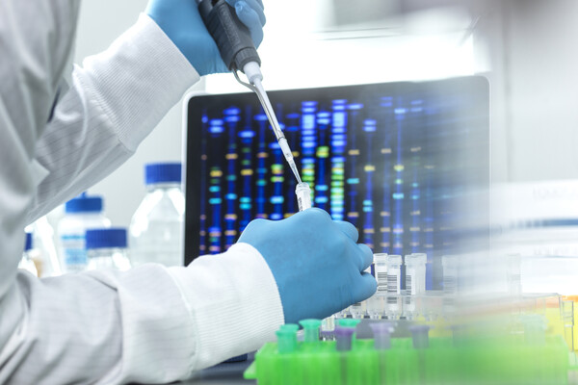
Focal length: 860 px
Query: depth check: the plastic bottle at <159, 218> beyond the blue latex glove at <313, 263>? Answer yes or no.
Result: yes
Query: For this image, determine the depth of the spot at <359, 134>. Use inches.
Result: 34.5 inches
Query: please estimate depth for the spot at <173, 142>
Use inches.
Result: 49.5 inches
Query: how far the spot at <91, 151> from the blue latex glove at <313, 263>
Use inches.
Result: 10.7 inches
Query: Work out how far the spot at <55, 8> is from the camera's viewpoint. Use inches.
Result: 21.4 inches
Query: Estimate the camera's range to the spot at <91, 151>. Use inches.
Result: 31.0 inches
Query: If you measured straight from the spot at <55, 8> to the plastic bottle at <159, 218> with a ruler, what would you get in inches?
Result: 23.6 inches
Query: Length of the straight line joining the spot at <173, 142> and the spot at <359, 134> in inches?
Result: 17.7 inches
